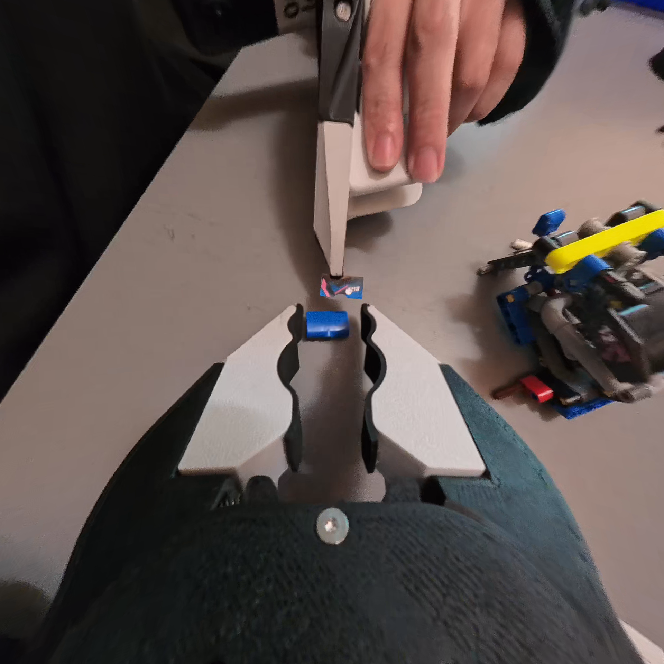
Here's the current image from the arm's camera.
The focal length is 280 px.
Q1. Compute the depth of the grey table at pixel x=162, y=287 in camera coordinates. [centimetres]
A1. Approx. 16.8 centimetres

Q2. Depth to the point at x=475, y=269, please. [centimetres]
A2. Approx. 18.0 centimetres

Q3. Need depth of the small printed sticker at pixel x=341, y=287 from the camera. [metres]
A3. Approx. 0.144 metres

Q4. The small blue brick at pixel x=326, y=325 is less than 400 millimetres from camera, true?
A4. Yes

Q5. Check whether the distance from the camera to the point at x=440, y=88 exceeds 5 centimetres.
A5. Yes

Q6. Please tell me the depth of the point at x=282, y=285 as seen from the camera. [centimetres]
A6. Approx. 17.2 centimetres

